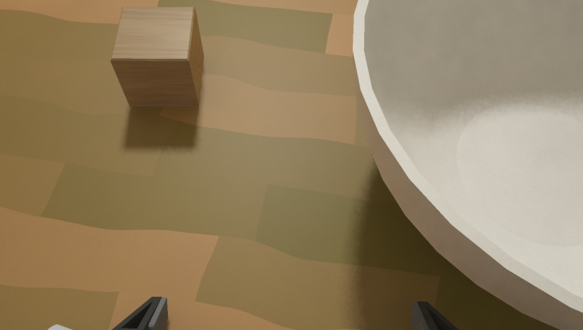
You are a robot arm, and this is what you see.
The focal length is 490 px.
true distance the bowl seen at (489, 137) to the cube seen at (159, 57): 12.9 centimetres.
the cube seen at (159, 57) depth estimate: 17.7 centimetres.
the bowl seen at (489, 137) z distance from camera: 19.2 centimetres.
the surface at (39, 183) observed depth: 18.1 centimetres.
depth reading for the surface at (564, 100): 20.0 centimetres.
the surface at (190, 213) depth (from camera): 17.7 centimetres.
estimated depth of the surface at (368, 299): 16.2 centimetres.
